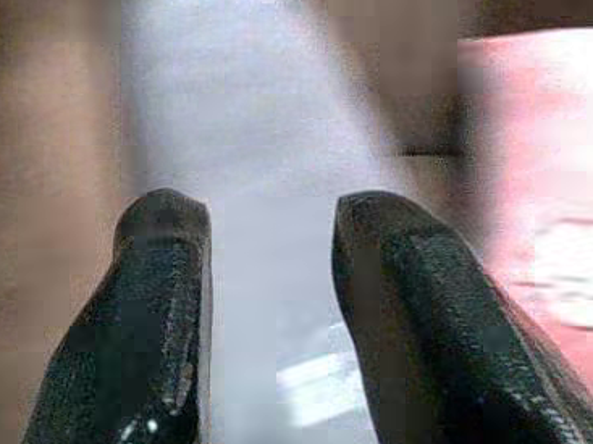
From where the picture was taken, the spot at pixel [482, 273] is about 7 centimeters away.
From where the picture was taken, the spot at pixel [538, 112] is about 55 centimeters away.
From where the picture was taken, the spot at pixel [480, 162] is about 56 centimeters away.
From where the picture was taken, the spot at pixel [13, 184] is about 34 centimeters away.
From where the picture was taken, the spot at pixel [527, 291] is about 46 centimeters away.
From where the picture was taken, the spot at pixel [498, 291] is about 7 centimeters away.
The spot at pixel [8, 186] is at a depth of 33 centimeters.
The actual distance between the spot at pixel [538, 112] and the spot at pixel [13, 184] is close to 41 centimeters.
